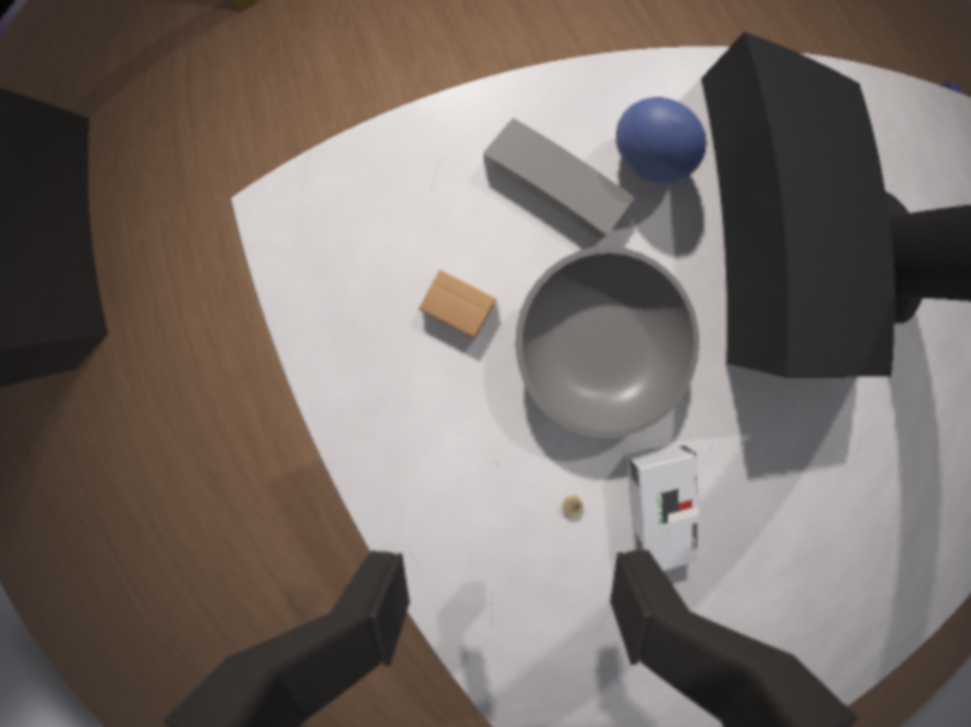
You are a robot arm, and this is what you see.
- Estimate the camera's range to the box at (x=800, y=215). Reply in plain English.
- 12.5 cm from the camera.
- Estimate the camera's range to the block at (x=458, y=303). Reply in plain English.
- 17.1 cm from the camera.
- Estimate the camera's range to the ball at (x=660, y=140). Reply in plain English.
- 13.1 cm from the camera.
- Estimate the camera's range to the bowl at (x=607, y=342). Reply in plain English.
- 18.4 cm from the camera.
